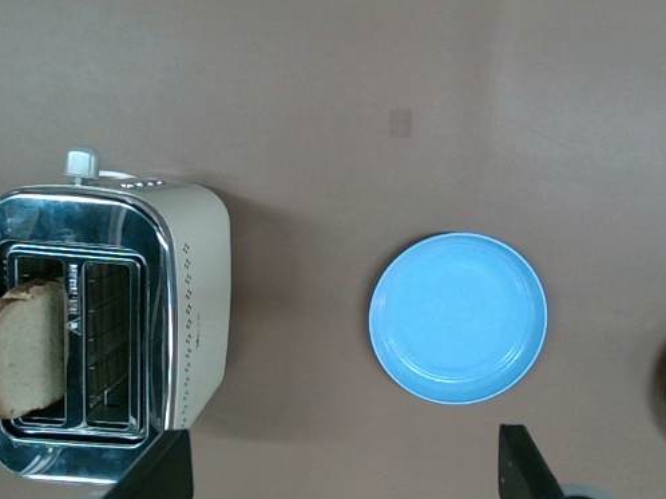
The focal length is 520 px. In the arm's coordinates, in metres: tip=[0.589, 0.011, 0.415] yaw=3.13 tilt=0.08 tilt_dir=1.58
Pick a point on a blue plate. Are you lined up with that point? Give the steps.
Blue plate: pixel (458, 316)
Where the gripper would land: (371, 230)
Gap right in the picture ≈ 0.096 m
Gap up in the picture ≈ -0.101 m
Picture right, in the arm's axes = (cos(yaw), sin(yaw)) = (cos(3.13), sin(3.13)) = (-1.000, 0.012)
Picture up, in the arm's axes = (-sin(yaw), cos(yaw)) = (-0.012, -1.000)
Move = gap right · picture right + gap up · picture up = 0.096 · (-1.000, 0.012) + (-0.101) · (-0.012, -1.000) = (-0.095, 0.102) m
New position = tip + move = (0.589, 0.011) + (-0.095, 0.102) = (0.494, 0.113) m
Length of the move = √((-0.095)² + 0.102²) = 0.139 m
Lined up (within 0.02 m)? 0.139 ≥ 0.02, so no
